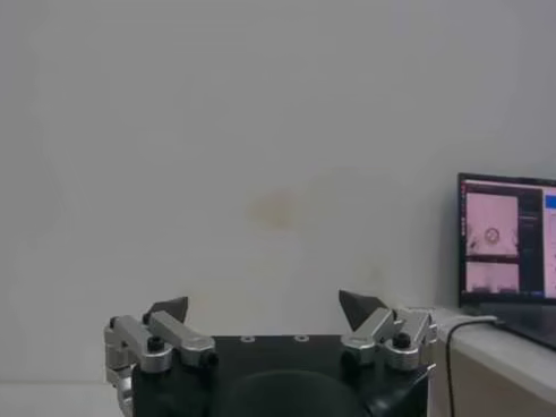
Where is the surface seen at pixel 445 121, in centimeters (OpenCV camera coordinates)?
(32.2, -16.7, 74.8)

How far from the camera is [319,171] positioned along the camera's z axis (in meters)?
0.694

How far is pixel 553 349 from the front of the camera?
497 millimetres

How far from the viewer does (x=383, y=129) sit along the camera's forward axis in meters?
0.721

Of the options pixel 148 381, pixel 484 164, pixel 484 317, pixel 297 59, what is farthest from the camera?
pixel 484 164

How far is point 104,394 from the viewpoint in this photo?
568 mm

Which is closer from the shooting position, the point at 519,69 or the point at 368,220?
the point at 368,220

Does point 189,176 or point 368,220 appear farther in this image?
point 368,220

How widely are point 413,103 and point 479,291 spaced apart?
36.6 centimetres

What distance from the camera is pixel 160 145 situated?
2.093 feet

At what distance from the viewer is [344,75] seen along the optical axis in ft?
2.320

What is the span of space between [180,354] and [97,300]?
0.546 metres

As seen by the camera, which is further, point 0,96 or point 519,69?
point 519,69

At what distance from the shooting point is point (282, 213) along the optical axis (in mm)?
678

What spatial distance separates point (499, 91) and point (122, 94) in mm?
722

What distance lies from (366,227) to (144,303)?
424 millimetres

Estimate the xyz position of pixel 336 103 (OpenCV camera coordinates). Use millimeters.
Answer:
(107, -193, 703)

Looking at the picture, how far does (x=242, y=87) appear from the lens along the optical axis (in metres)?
0.668

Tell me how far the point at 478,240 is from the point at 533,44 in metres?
0.422

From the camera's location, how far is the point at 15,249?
1.948ft

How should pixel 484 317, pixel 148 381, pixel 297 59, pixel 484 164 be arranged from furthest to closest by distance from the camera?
1. pixel 484 164
2. pixel 297 59
3. pixel 484 317
4. pixel 148 381

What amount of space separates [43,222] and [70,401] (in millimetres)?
292

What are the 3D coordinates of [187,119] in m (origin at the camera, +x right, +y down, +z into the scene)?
(-0.160, -0.156, 0.648)
